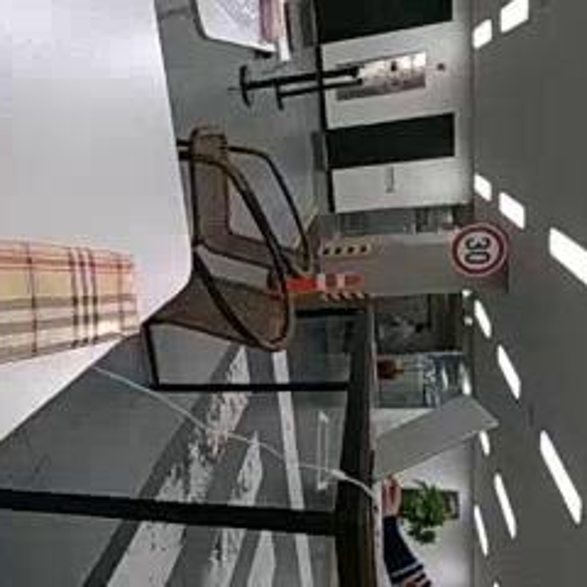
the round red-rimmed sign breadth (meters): 0.4
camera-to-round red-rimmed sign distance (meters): 4.4
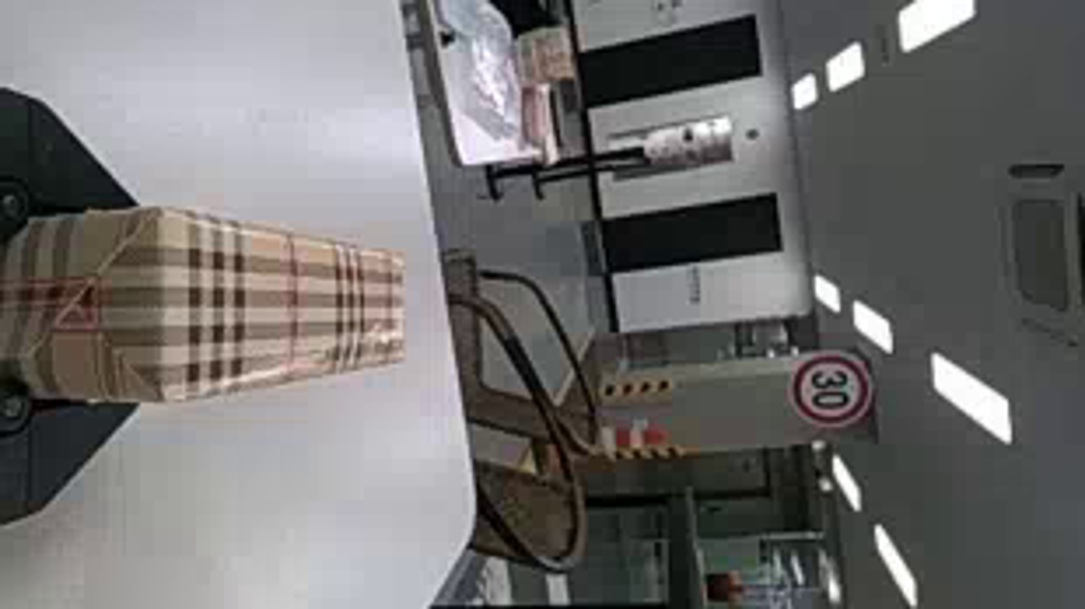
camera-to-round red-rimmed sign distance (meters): 4.5
